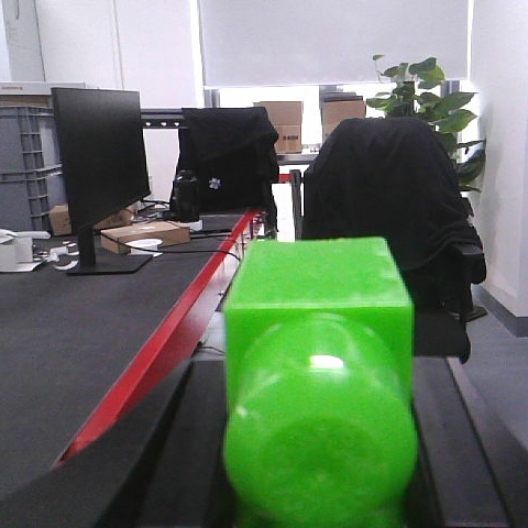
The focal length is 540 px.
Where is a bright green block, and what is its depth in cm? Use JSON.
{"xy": [320, 352], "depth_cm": 7.8}
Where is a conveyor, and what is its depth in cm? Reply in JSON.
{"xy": [47, 342], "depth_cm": 96.8}
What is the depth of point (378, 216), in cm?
200.9
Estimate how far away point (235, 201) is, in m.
2.342
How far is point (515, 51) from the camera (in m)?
2.678
